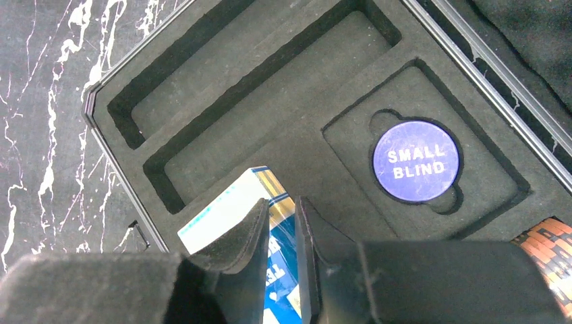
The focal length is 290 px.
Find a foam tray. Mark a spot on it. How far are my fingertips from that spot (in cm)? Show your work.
Where the fingertips would meet: pixel (282, 202), depth ≈ 14.9 cm
Foam tray: pixel (268, 82), depth ≈ 19.5 cm
Ahead = object depth − fingertip depth = 19.5 − 14.9 = 4.6 cm
Right of the fingertips ≈ -1.0 cm
Down from the fingertips ≈ -7.4 cm
Straight-line distance = √(ahead² + right² + down²) = √(4.6² + (-1.0)² + (-7.4)²) = 8.8 cm
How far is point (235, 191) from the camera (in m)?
0.155
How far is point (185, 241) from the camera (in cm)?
17.0
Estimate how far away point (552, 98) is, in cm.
14.4
